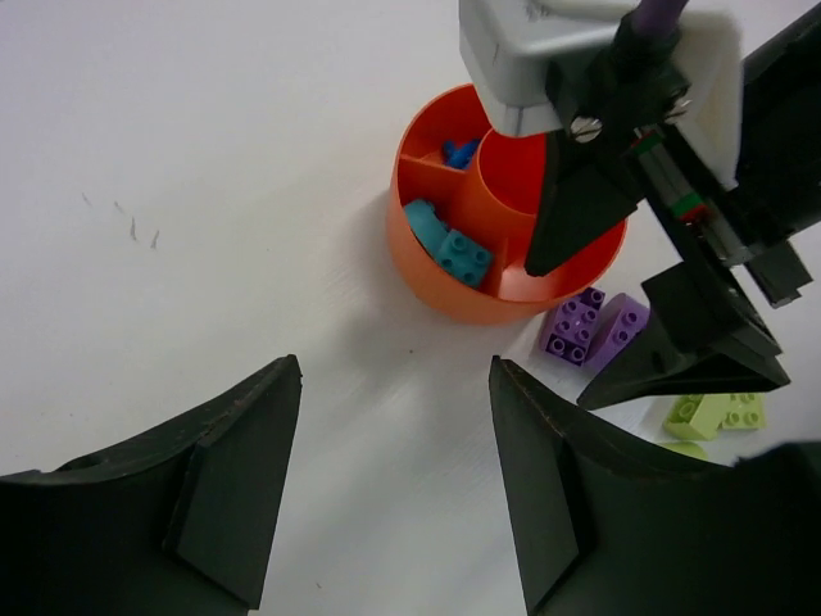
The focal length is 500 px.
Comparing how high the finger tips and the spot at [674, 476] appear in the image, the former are higher.
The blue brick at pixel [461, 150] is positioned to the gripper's right.
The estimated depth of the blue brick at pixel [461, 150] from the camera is 36 cm.
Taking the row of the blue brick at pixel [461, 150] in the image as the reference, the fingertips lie below it.
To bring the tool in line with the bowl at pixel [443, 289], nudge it right.
